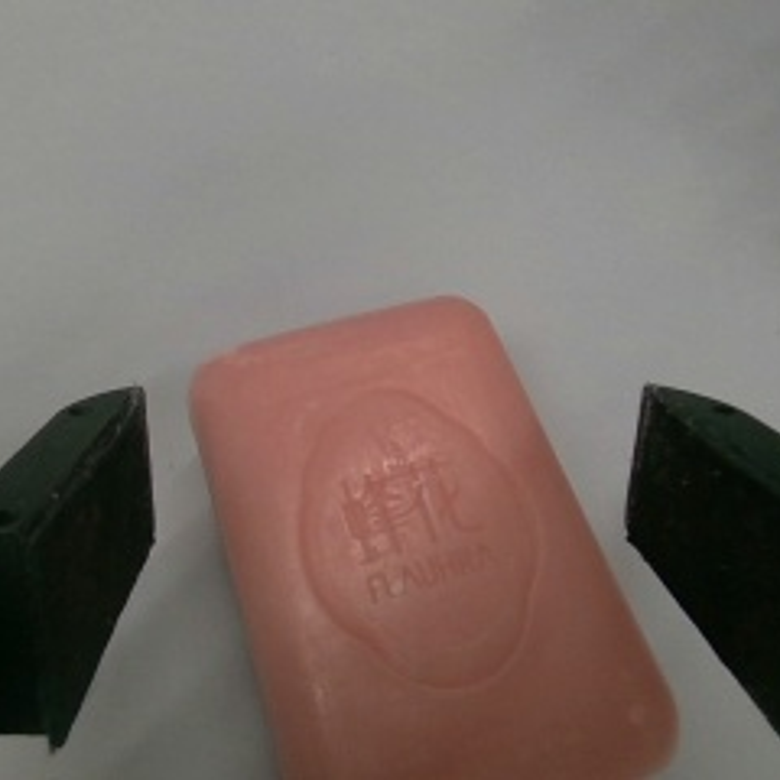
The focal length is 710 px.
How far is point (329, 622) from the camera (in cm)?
9.4
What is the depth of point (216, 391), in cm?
11.1
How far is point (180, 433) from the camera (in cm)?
13.6
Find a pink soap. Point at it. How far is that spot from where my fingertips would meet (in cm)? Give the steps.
Where the fingertips would meet: at (378, 437), depth: about 11.4 cm
Pink soap: at (450, 654), depth: about 9.2 cm
Forward = object depth - fingertip depth = 9.2 - 11.4 = -2.2 cm
Right of the fingertips: about 0.8 cm
Down from the fingertips: about 2.7 cm
Distance = sqrt(forward^2 + right^2 + down^2) = sqrt((-2.2)^2 + 0.8^2 + 2.7^2) = 3.6 cm
